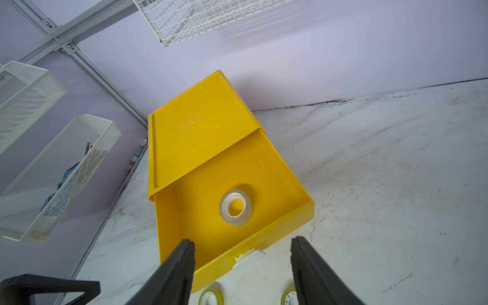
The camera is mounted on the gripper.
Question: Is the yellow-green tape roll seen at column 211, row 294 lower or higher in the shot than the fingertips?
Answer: Lower.

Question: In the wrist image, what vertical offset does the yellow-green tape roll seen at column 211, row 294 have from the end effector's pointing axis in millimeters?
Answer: Down by 305 millimetres.

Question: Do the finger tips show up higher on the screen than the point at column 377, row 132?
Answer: No.

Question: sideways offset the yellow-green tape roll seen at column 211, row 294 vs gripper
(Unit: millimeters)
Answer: Left by 61 millimetres.

